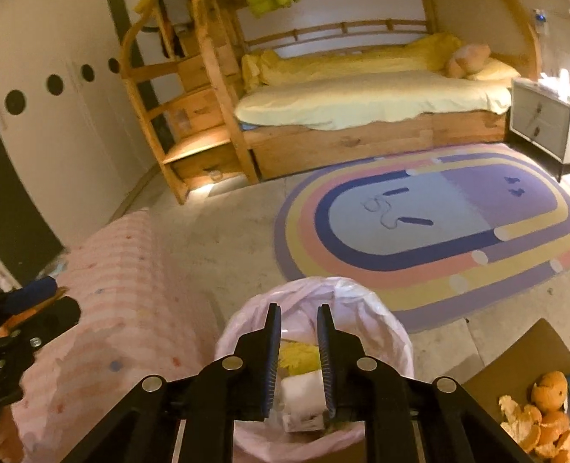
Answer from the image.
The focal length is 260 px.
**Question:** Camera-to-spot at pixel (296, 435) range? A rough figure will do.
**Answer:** approximately 13in

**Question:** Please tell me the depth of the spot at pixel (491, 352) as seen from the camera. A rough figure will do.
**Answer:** approximately 17in

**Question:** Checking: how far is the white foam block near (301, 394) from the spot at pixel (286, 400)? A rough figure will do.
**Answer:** approximately 1in

